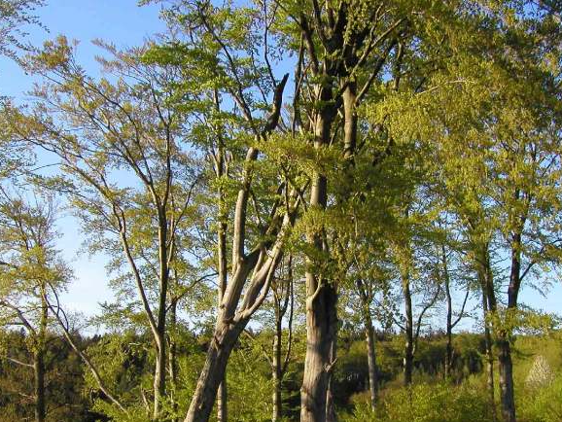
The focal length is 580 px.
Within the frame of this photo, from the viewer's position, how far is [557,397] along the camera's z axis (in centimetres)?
2244

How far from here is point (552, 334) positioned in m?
16.5

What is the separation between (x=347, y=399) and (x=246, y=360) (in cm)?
2480

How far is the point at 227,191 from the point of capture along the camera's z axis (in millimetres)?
11007

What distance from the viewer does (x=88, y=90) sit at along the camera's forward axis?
13.2 metres

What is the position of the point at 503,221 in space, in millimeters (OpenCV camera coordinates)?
(6687, 310, 17471)

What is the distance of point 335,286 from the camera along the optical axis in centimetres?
944

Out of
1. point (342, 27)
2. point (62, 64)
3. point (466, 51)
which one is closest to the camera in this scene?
point (466, 51)

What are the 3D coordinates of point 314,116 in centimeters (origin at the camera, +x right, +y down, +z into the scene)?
(66, -185, 1142)

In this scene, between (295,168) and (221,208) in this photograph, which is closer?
(295,168)

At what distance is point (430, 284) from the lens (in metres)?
20.2

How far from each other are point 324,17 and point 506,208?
360 inches

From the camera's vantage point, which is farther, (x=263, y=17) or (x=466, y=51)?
(x=263, y=17)

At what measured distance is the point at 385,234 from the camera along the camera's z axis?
8546mm

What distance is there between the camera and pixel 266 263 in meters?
10.2

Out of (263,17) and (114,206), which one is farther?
(114,206)

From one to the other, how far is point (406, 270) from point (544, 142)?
1018 cm

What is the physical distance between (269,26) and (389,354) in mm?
29537

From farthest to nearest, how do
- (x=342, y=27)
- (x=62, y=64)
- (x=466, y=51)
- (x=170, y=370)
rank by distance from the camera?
(x=170, y=370) → (x=62, y=64) → (x=342, y=27) → (x=466, y=51)

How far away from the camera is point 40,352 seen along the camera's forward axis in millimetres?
20080

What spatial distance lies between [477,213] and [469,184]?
1.85 metres

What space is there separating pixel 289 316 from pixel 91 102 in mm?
8878

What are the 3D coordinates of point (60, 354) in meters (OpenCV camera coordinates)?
(-9.34, 6.08, 24.49)
